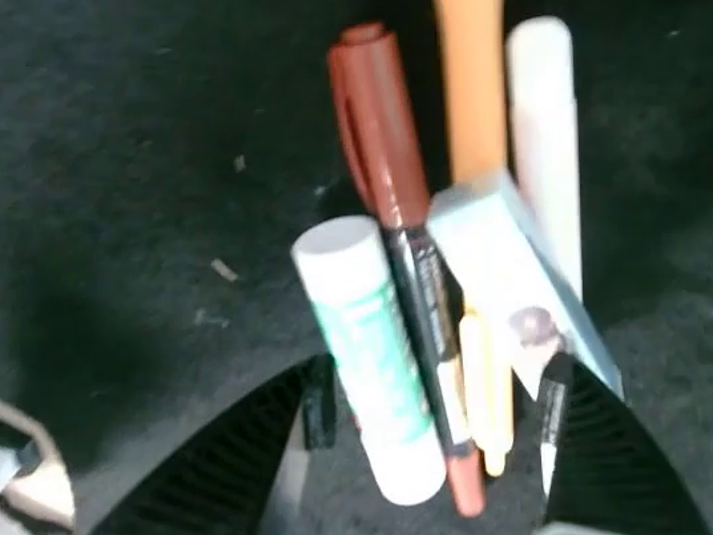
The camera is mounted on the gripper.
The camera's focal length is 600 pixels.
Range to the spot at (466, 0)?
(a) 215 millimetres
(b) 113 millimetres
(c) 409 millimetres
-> (b) 113 millimetres
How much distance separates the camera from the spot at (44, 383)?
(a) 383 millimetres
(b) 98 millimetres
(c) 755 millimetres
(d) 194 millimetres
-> (d) 194 millimetres
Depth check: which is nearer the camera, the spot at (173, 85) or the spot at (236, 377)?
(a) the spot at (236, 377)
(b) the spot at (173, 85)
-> (b) the spot at (173, 85)
